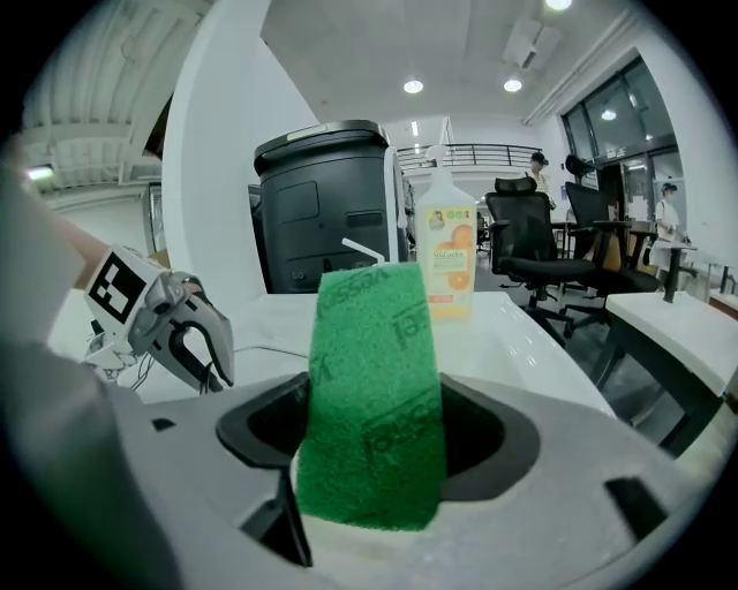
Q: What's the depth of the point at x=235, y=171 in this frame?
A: ~423 mm
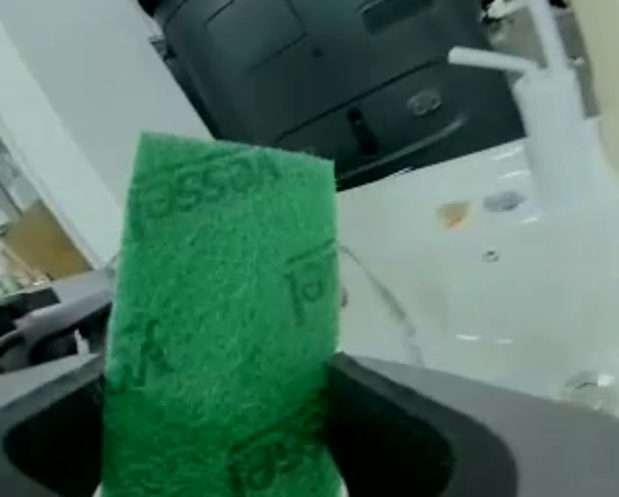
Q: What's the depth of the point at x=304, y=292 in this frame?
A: ~104 mm
